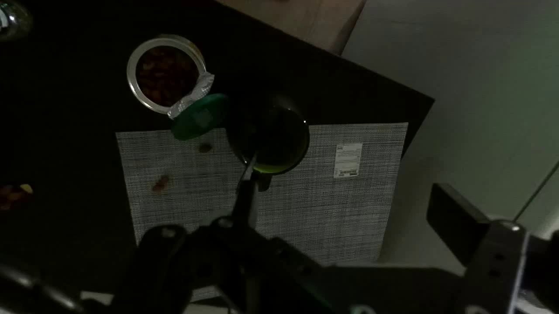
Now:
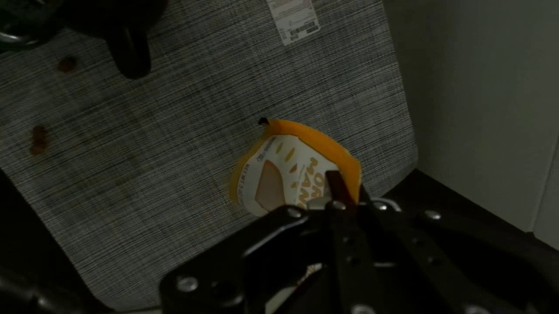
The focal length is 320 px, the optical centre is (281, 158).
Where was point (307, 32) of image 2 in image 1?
[349, 174]
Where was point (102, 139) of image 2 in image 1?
[199, 194]
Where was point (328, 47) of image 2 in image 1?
[357, 185]
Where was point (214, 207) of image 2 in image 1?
hidden
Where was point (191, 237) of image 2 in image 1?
hidden
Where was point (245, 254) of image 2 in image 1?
on the gripper
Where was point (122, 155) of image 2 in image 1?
[206, 206]
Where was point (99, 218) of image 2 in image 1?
hidden
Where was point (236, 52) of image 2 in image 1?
[305, 172]
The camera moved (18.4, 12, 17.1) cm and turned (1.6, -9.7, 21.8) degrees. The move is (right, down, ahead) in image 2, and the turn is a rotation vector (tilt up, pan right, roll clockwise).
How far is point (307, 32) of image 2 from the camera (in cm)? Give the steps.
Same point in image 1: (349, 174)
Lens distortion: small
With the camera's turn undone = (349, 174) rotated by (-1.6, 9.7, -21.8) degrees = (410, 145)
Shift in y = 145 - 32 = 113 px
Pixels from centre = 145 - 158 = -13 px
Depth = (focal length · move down - pixels from centre · move ahead) / shift = (320 · 12 - (-13) · 17.1) / 113 = (3840 - (-222.3)) / 113 = 4062.3 / 113 = 35.9 cm
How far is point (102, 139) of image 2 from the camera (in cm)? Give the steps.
Same point in image 1: (199, 194)
Lens distortion: small
With the camera's turn undone = (199, 194) rotated by (-1.6, 9.7, -21.8) degrees = (274, 219)
Shift in x = 274 - 102 = 172 px
Pixels from centre = 274 - 281 = -7 px
Depth = (focal length · move right - pixels from centre · move ahead) / shift = (320 · 18.4 - (-7) · 17.1) / 172 = (5888 - (-119.7)) / 172 = 6007.7 / 172 = 34.9 cm
